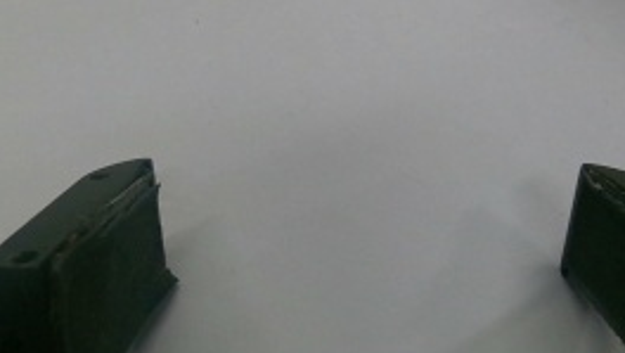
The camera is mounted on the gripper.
Operator: I need to know which of the spot at (43, 10) and the spot at (519, 252) is farther from the camera.
Robot: spot at (43, 10)
Operator: What's the depth to the spot at (124, 150)? Measure in centimeters. Digits only.
Robot: 12.2
Operator: Depth to the spot at (306, 24), please. Measure in centimeters. Digits only.
Robot: 14.9
Operator: Quick one: depth of the spot at (124, 55)? Measure in centimeters. Digits only.
Robot: 14.2
Operator: What's the depth to the spot at (31, 351)? Measure in centimeters. Digits only.
Robot: 6.1
Operator: In the actual world, the spot at (43, 10) is how far from the spot at (31, 351)? Measure in centimeters. Digits only.
Robot: 12.4
Operator: What depth would a depth sensor at the camera report for the spot at (157, 8)? Measure in centimeters. Digits only.
Robot: 15.4
